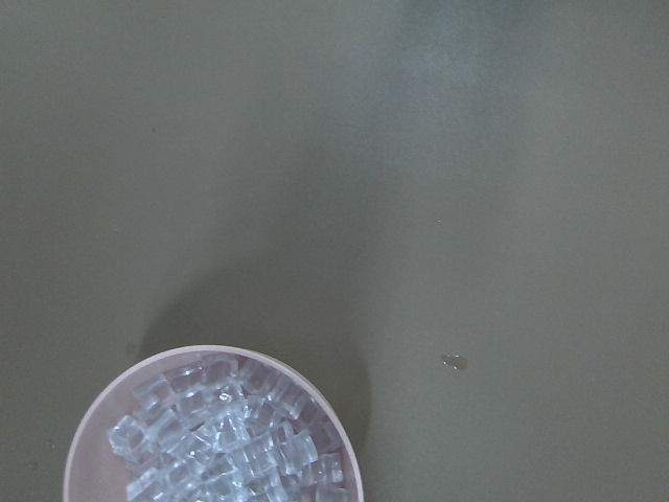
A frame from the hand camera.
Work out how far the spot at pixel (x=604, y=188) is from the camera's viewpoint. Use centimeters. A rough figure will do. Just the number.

39

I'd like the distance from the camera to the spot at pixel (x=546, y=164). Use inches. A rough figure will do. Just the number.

16

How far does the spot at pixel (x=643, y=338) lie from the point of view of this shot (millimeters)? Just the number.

382

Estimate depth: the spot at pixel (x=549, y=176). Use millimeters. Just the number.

394

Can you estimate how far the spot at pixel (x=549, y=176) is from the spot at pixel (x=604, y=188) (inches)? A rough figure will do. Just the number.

2

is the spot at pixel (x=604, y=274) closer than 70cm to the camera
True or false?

True.

